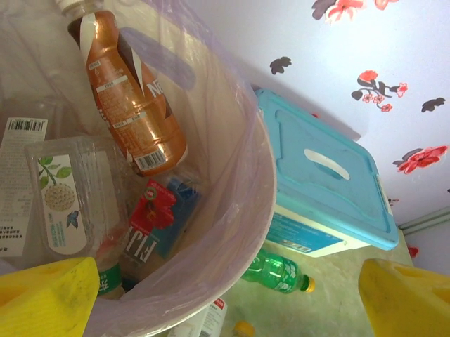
Looking at the red label at x=152, y=213, how wide is it?
The red label at x=152, y=213 is approximately 39 millimetres in width.
The green bottle and the red label at x=152, y=213: which of them is farther from the lens?
Of the green bottle and the red label at x=152, y=213, the one with the larger depth is the green bottle.
closer to camera: the barcode at x=155, y=159 or the light-blue lid?
Looking at the barcode at x=155, y=159 and the light-blue lid, what sits nearer the lens is the barcode.
